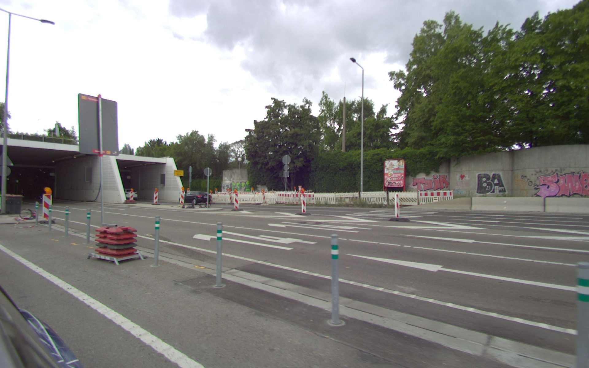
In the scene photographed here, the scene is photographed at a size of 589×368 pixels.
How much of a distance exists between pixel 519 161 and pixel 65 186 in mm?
53300

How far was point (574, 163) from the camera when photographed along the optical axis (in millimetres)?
20523

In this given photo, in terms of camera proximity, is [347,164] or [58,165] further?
[58,165]

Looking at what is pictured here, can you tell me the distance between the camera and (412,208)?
21.0 m

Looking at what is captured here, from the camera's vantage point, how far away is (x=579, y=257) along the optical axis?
6185mm

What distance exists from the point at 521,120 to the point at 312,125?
62.4 ft

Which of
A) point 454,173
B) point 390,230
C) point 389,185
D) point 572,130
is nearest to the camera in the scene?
point 390,230

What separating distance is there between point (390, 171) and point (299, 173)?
12.3 meters

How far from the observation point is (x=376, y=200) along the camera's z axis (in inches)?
927

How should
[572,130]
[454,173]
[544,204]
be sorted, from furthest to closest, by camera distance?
[454,173], [572,130], [544,204]

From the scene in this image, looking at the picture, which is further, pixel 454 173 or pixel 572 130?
pixel 454 173

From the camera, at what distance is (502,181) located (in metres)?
24.0

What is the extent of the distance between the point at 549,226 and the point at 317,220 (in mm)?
8892

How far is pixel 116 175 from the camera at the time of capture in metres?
31.2

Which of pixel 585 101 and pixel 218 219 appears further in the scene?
pixel 585 101

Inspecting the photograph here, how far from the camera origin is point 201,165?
54598 millimetres

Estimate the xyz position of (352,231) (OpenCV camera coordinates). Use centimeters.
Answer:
(213, 160, 1041)

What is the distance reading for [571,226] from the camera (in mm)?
11227

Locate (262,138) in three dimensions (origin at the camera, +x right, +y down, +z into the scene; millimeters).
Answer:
(-3086, -4903, 34806)

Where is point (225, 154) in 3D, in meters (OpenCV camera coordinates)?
(-12.18, -5.19, 57.47)

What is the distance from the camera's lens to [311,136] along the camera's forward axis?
3307 cm

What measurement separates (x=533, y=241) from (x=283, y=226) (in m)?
7.77

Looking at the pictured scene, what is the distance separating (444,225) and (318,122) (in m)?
26.5
